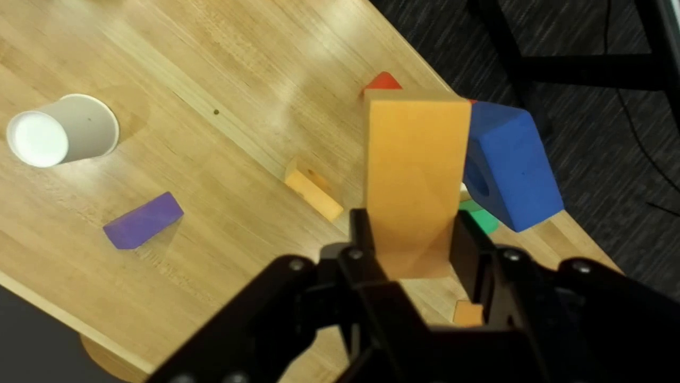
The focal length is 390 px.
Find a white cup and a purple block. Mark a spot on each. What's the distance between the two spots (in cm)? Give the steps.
White cup: at (64, 130), depth ~ 39.6 cm
Purple block: at (143, 221), depth ~ 49.2 cm
Offset in the image plane ~ 10.4 cm
Depth offset = 49.2 - 39.6 = 9.6 cm
Distance = sqrt(offset in the image plane**2 + depth offset**2) = sqrt(10.4**2 + 9.6**2) = 14.2 cm
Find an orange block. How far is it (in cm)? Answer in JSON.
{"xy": [417, 181], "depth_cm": 15.9}
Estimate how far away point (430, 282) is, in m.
0.584
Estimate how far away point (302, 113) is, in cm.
49.4
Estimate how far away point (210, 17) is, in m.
0.448
